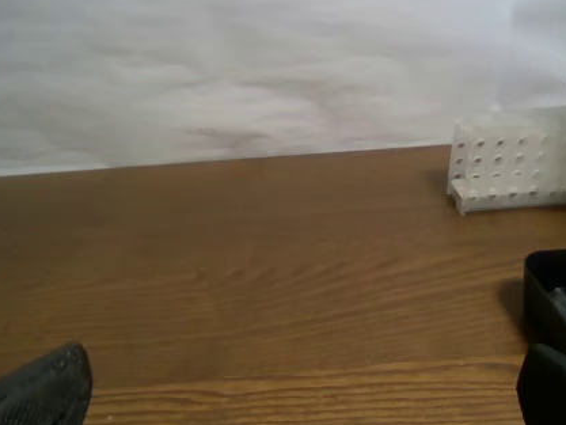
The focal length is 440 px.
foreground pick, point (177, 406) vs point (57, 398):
Point (57, 398)
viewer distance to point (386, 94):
596mm
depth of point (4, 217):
546mm
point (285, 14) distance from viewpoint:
543mm
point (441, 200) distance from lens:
497mm
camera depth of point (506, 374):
289mm
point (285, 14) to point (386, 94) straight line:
170mm
